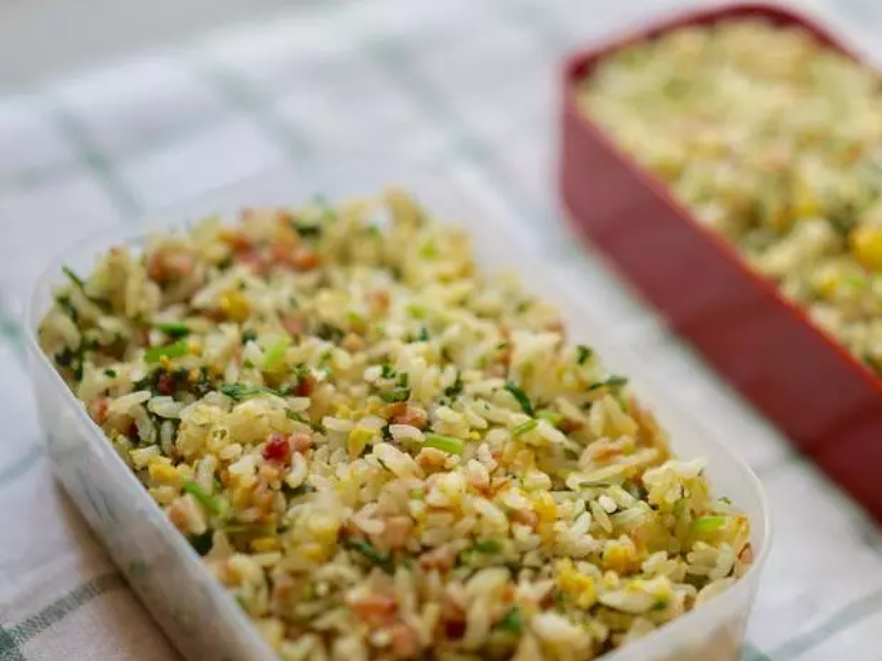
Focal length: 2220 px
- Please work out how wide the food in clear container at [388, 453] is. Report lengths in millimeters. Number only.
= 86
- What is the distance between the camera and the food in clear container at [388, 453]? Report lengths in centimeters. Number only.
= 43.5
